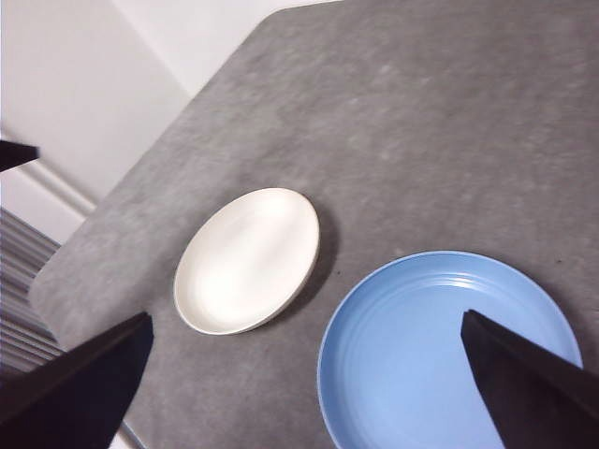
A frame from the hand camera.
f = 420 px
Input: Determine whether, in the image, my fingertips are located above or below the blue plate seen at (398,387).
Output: above
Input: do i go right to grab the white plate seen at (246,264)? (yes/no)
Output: no
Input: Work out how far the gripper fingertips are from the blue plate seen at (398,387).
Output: 26.4 centimeters
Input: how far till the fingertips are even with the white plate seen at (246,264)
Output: 35.8 centimeters
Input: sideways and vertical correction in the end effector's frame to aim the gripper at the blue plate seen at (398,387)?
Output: right 7.5 centimeters; down 18.3 centimeters
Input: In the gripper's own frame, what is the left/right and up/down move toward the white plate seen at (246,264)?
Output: left 7.4 centimeters; down 16.1 centimeters
